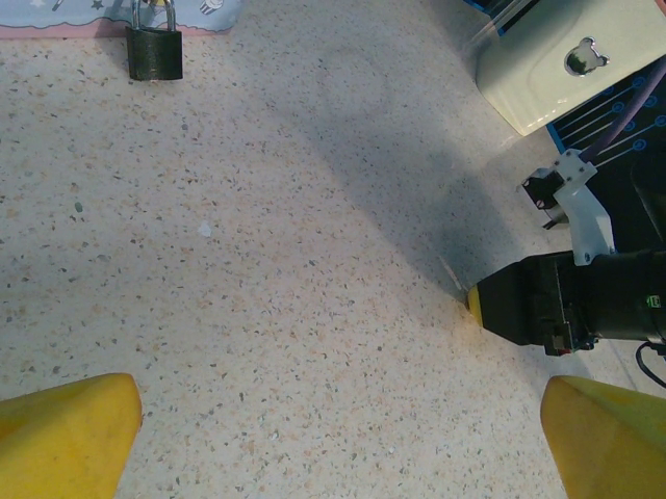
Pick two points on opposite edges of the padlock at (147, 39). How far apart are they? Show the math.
Actual span ≈ 3.1 cm
Edges: (127, 40), (181, 39)
Span in the image = sqrt((181 - 127)^2 + (40 - 39)^2) = 54 px
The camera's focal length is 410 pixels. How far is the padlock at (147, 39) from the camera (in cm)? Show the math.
Distance = focal length * actual span / span in the image = 410 * 3.1 / 54 = 23.5 cm
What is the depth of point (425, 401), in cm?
28.1
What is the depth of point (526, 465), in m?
0.317
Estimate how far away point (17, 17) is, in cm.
20.3
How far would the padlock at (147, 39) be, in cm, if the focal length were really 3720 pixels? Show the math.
Distance = focal length * actual span / span in the image = 3720 * 3.1 / 54 = 213.6 cm
